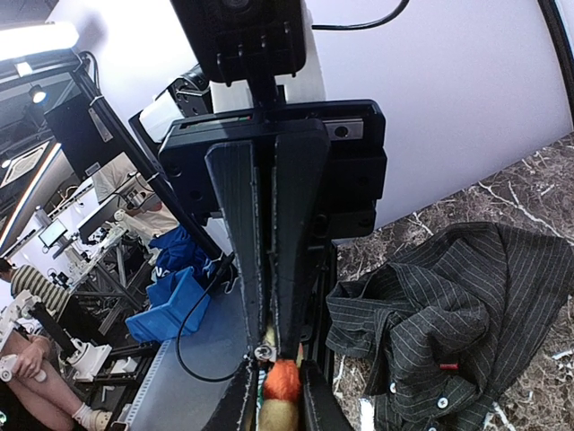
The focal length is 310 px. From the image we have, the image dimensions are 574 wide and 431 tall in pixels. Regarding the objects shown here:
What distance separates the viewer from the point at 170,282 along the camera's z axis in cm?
81.5

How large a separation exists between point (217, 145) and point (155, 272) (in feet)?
2.782

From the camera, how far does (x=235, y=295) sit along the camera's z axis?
2.565 ft

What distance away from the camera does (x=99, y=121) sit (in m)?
0.755

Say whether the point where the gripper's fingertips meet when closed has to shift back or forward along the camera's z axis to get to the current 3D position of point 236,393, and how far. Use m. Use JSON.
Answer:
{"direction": "back", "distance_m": 0.024}

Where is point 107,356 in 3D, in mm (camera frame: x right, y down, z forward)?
(-578, 470, 852)

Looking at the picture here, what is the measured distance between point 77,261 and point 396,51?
344.9 cm

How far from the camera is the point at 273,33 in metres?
0.079

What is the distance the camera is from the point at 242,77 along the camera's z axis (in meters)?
0.094

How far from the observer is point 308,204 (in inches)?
3.99

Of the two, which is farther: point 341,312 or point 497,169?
point 497,169

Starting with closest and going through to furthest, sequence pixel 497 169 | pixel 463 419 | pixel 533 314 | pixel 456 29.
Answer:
1. pixel 463 419
2. pixel 533 314
3. pixel 456 29
4. pixel 497 169

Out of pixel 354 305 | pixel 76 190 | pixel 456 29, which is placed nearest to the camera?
pixel 354 305

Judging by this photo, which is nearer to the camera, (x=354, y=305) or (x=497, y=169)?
(x=354, y=305)

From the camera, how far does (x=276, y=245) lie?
9.7 cm

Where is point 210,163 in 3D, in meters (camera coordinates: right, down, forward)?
(-0.026, -0.020, 0.112)

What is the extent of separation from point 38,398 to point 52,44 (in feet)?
3.184

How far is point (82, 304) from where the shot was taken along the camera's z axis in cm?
302.2

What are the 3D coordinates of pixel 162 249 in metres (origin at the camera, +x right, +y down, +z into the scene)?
(-0.349, 0.099, 0.878)

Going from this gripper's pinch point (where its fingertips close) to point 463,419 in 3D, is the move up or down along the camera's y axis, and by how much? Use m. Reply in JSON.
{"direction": "down", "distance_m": 0.167}

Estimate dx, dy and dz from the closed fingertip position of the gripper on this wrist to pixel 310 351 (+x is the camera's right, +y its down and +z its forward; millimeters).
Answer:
(53, 176, 389)

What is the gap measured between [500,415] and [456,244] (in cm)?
25.1

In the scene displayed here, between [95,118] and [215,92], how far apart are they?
2.708 ft

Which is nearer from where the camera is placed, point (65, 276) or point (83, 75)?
point (83, 75)

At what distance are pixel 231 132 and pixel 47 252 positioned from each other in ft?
12.106

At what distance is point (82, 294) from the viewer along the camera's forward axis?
2.905m

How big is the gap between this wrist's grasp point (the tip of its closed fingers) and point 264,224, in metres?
0.050
